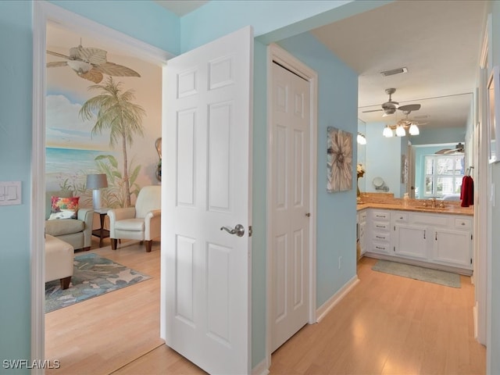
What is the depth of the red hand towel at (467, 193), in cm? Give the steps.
Opposite edges: (467, 175), (466, 207)
Physical span ≈ 37.4 cm
Span in the image = √((467 - 466)² + (207 - 175)²) = 32 px
Focal length ≈ 280 px
Distance = focal length · physical span / span in the image = 280 · 37.4 / 32 = 327.2 cm
